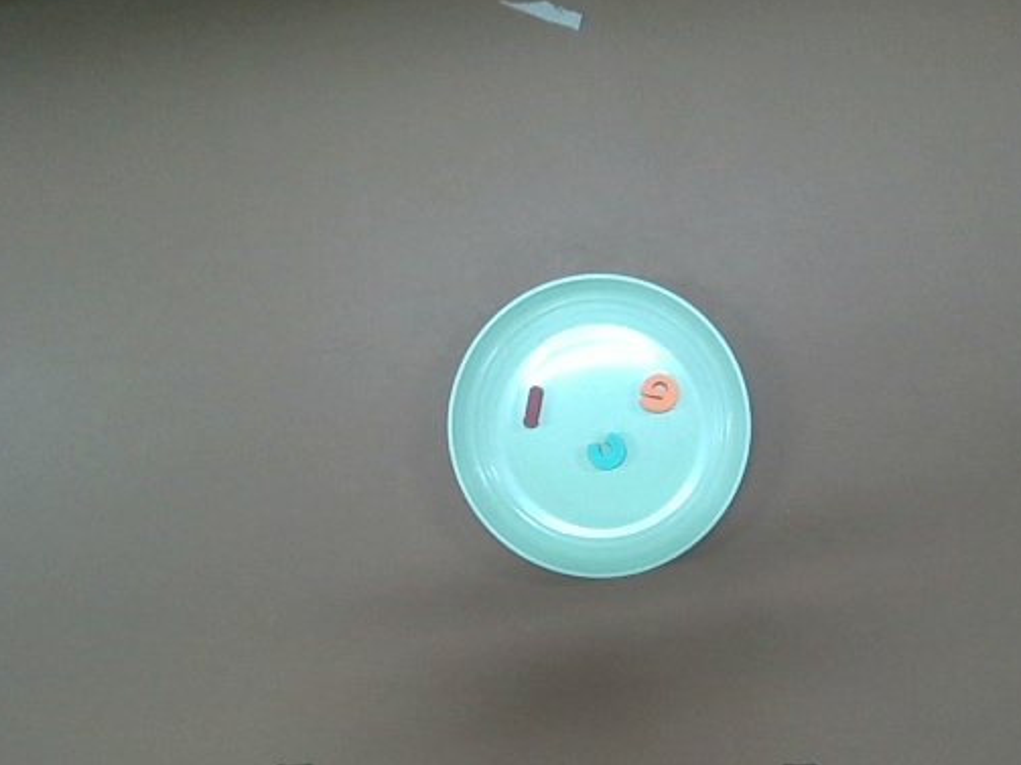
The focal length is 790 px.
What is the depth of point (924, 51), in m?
0.505
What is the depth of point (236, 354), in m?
0.531
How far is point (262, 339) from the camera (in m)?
0.530
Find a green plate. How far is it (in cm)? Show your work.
Position in the image: (595, 526)
Edge pixels: (447, 426), (752, 426)
Size in pixels = 752 - 447 = 305 px
Actual size: about 19.8 cm
Depth = focal length * actual size / size in pixels = 790 * 19.8 / 305 = 51.3 cm
